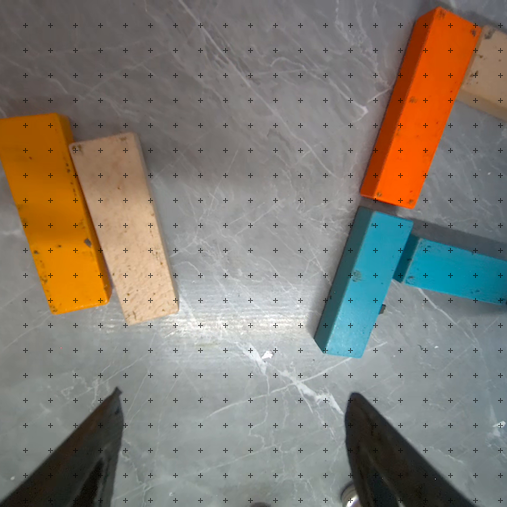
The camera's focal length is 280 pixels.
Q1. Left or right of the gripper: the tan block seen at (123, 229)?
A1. left

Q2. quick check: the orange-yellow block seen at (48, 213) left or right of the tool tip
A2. left

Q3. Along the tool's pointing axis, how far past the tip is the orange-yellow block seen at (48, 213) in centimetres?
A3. roughly 6.2 cm

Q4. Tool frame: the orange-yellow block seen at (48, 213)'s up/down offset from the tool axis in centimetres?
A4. up 4.2 cm

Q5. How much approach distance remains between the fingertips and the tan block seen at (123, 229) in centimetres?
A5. roughly 6.7 cm

